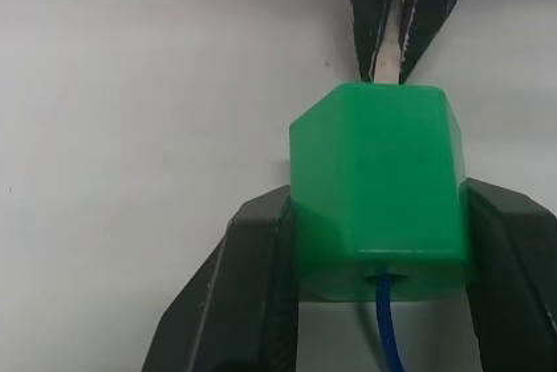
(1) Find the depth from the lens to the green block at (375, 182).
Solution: around 79 mm
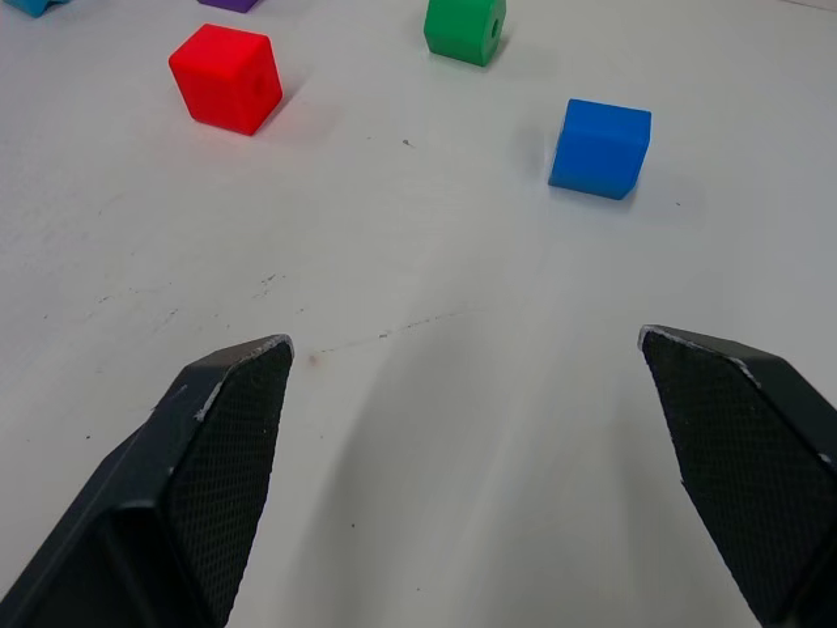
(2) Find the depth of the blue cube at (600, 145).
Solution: around 172 mm
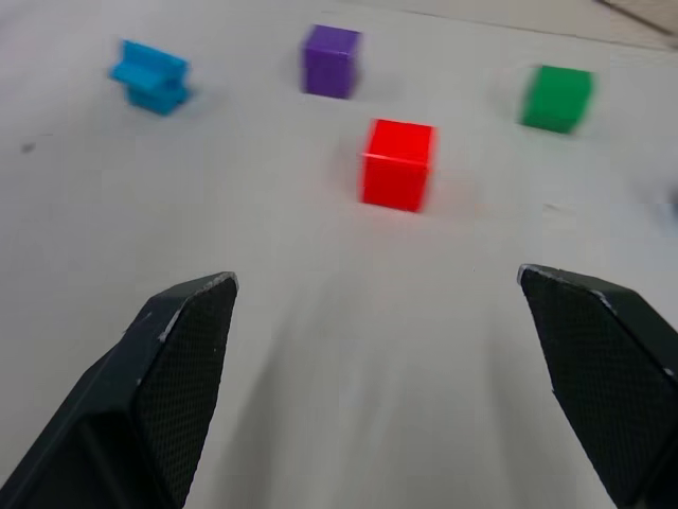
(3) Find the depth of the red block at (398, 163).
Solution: around 179 mm
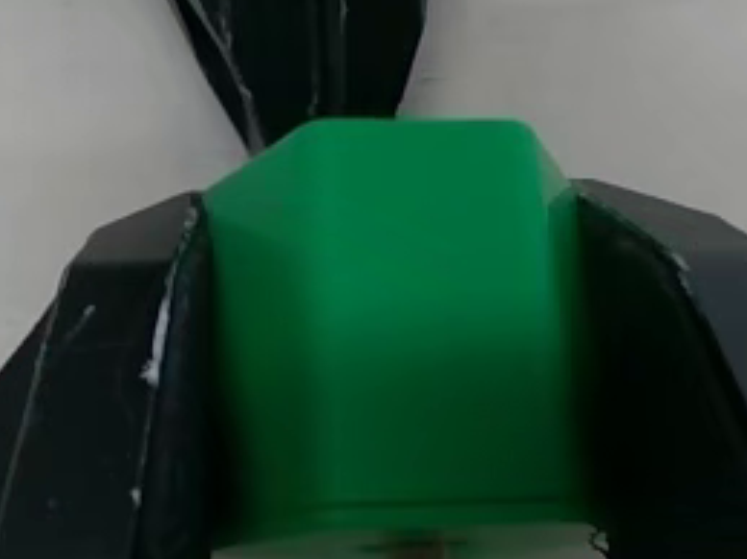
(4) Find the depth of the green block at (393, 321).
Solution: around 76 mm
